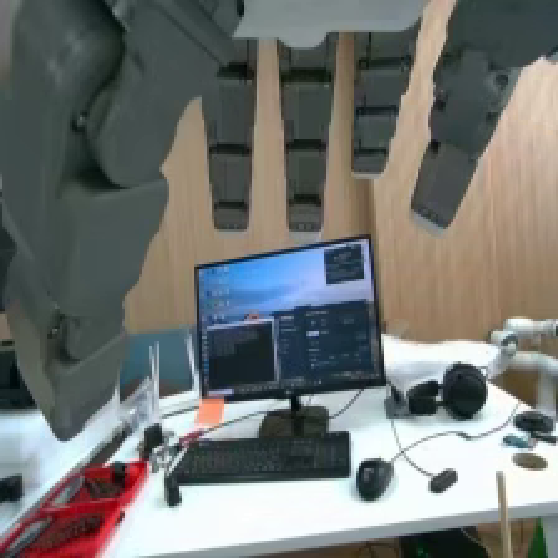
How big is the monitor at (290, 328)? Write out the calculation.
True size ≈ 52.3 cm
Opposite edges: (201, 339), (377, 319)
Apparent size = √((377 − 201)² + (339 − 319)²) = 177 px
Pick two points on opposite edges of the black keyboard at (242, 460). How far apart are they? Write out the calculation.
True size ≈ 43.3 cm
Opposite edges: (177, 464), (349, 454)
Apparent size = √((349 − 177)² + (464 − 454)²) = 172 px
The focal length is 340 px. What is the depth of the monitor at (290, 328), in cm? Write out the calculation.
Distance from the camera = focal length × true size / apparent size = 340 × 52.3 / 177 = 100.5 cm
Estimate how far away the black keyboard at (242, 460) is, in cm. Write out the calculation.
Distance from the camera = focal length × true size / apparent size = 340 × 43.3 / 172 = 85.6 cm
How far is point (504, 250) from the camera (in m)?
2.429
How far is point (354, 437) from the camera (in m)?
0.902
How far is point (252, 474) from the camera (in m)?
0.788
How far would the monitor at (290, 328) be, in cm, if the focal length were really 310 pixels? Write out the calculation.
Distance from the camera = focal length × true size / apparent size = 310 × 52.3 / 177 = 91.6 cm
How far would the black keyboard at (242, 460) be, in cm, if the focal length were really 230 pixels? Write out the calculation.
Distance from the camera = focal length × true size / apparent size = 230 × 43.3 / 172 = 57.9 cm
